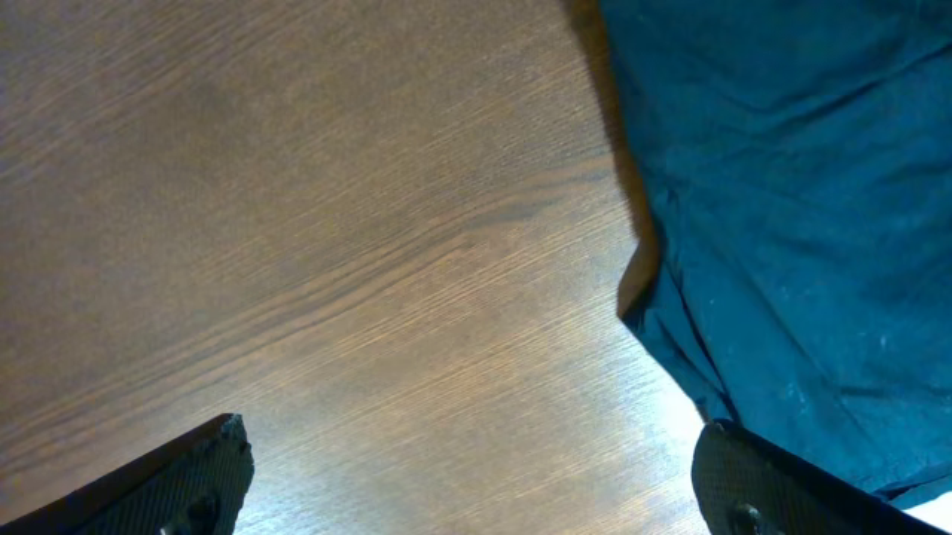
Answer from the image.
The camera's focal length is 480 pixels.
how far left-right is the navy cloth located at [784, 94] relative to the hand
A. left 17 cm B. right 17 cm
B
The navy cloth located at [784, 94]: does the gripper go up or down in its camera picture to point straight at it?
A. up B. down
A
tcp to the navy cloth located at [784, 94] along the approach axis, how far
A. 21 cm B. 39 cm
A
